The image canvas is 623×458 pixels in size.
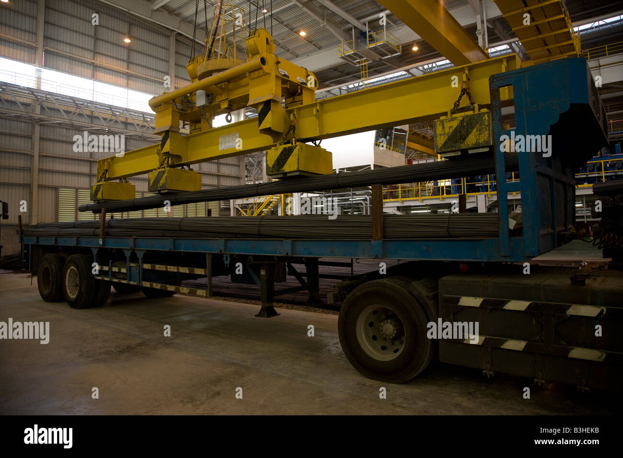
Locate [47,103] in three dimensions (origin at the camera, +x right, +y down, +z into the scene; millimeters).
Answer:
(-15216, -7215, 21141)

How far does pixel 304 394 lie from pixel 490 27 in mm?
17905

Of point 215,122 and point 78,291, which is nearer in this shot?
point 78,291

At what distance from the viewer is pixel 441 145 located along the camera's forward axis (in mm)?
3986

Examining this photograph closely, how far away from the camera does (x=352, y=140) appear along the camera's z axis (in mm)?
15586

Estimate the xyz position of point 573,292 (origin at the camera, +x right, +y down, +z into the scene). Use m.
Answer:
(1.98, 0.48, 2.77)

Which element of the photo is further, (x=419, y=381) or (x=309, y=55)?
(x=309, y=55)

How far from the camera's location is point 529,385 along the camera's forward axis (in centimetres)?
356

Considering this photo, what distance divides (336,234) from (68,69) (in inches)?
965

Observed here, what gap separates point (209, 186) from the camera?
1136 inches

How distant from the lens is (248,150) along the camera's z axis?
20.5 feet

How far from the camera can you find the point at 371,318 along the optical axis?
150 inches

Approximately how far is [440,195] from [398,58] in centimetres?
869

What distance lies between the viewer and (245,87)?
595 cm

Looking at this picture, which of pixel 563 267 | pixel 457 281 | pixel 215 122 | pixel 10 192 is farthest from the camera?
pixel 215 122

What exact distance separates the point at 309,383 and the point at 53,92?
22993mm

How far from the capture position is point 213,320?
6.50 metres

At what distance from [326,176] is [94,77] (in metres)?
23.4

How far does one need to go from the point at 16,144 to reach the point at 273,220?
22750 millimetres

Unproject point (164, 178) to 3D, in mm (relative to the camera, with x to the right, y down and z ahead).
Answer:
(-2788, -959, 6969)

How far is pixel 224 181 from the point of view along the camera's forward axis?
2997 cm

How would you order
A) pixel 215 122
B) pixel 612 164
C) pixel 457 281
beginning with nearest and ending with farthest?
pixel 457 281
pixel 612 164
pixel 215 122

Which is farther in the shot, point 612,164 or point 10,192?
point 10,192
